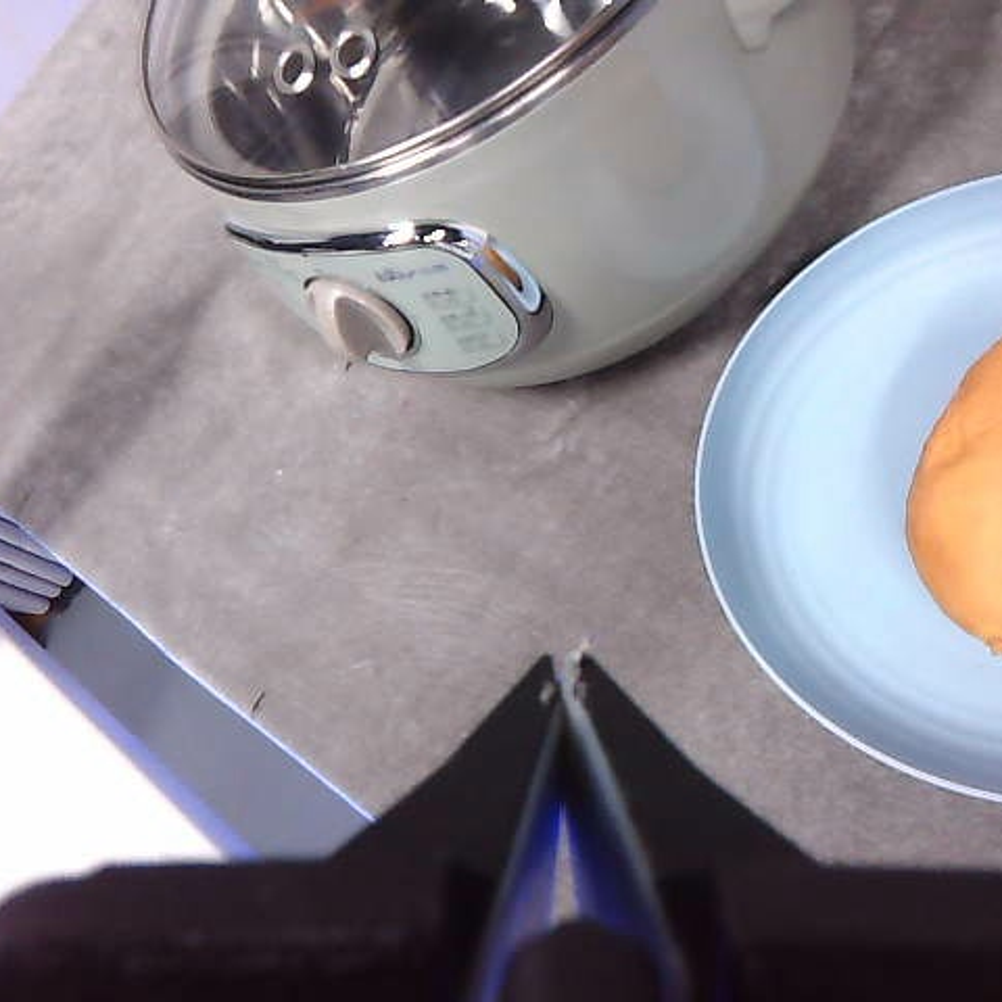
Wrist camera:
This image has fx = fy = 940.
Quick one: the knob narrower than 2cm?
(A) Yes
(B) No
(B) No
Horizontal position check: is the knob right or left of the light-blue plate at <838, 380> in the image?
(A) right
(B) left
(B) left
